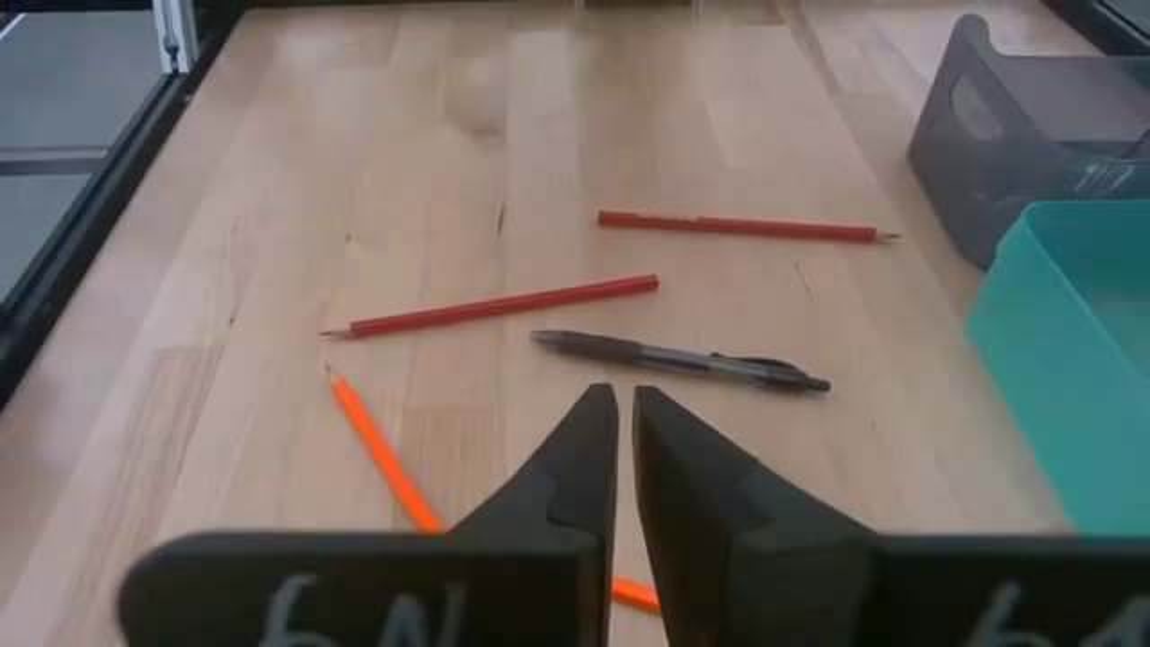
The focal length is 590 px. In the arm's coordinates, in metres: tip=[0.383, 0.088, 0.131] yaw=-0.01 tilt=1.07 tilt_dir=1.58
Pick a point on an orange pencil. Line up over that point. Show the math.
Orange pencil: pixel (633, 593)
Spot straight below the gripper: (612, 619)
Error right in the picture ≈ 0.008 m
Error up in the picture ≈ 0.008 m
Picture right, in the arm's axes = (cos(yaw), sin(yaw)) = (cos(-0.01), sin(-0.01)) = (1.000, -0.010)
Picture up, in the arm's axes = (-sin(yaw), cos(yaw)) = (0.010, 1.000)
Move = error right × picture right + error up × picture up = 0.008 × (1.000, -0.010) + 0.008 × (0.010, 1.000) = (0.008, 0.008) m
New position = tip + move = (0.383, 0.088) + (0.008, 0.008) = (0.391, 0.096) m
Distance to move = √(0.008² + 0.008²) = 0.011 m
Lined up already (within 0.02 m)? 0.011 < 0.02, so yes
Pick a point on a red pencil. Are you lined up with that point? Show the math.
Red pencil: pixel (613, 218)
Spot straight below the gripper: (612, 619)
Error right in the picture ≈ 0.008 m
Error up in the picture ≈ 0.212 m
Picture right, in the arm's axes = (cos(yaw), sin(yaw)) = (cos(-0.01), sin(-0.01)) = (1.000, -0.010)
Picture up, in the arm's axes = (-sin(yaw), cos(yaw)) = (0.010, 1.000)
Move = error right × picture right + error up × picture up = 0.008 × (1.000, -0.010) + 0.212 × (0.010, 1.000) = (0.010, 0.212) m
New position = tip + move = (0.383, 0.088) + (0.010, 0.212) = (0.393, 0.300) m
Distance to move = √(0.010² + 0.212²) = 0.212 m
Lined up (within 0.02 m)? 0.212 ≥ 0.02, so no
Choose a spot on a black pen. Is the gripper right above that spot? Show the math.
Black pen: pixel (764, 371)
Spot straight below the gripper: (612, 619)
Error right in the picture ≈ 0.076 m
Error up in the picture ≈ 0.106 m
Picture right, in the arm's axes = (cos(yaw), sin(yaw)) = (cos(-0.01), sin(-0.01)) = (1.000, -0.010)
Picture up, in the arm's axes = (-sin(yaw), cos(yaw)) = (0.010, 1.000)
Move = error right × picture right + error up × picture up = 0.076 × (1.000, -0.010) + 0.106 × (0.010, 1.000) = (0.077, 0.105) m
New position = tip + move = (0.383, 0.088) + (0.077, 0.105) = (0.460, 0.193) m
Distance to move = √(0.077² + 0.105²) = 0.130 m
Lined up (within 0.02 m)? 0.130 ≥ 0.02, so no
